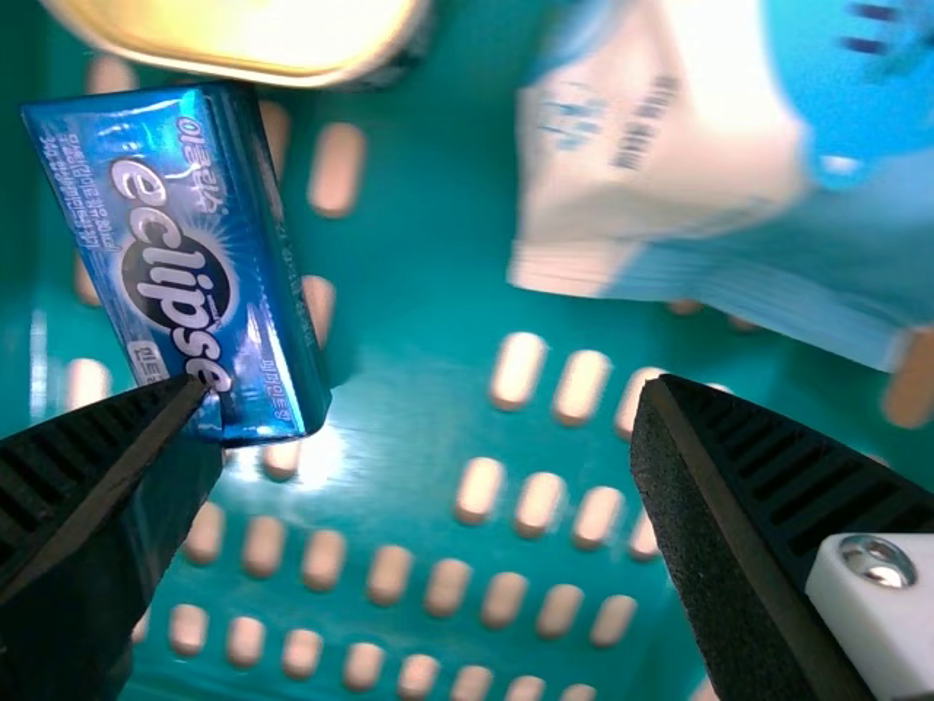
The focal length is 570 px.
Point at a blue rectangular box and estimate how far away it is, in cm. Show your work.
Location: (183, 269)
Opposite edges: (135, 92), (224, 442)
Span in the image = √((224 - 135)² + (442 - 92)²) = 361 px
Real span ≈ 7.2 cm
Distance = focal length · real span / span in the image = 570 · 7.2 / 361 = 11.4 cm
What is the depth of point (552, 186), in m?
0.10
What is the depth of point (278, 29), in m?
0.08
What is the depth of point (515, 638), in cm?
18.0
